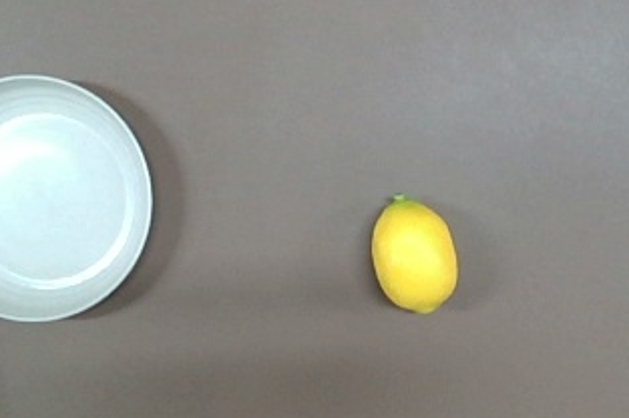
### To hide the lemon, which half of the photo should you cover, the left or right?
Right

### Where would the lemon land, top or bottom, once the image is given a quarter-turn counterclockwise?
Top

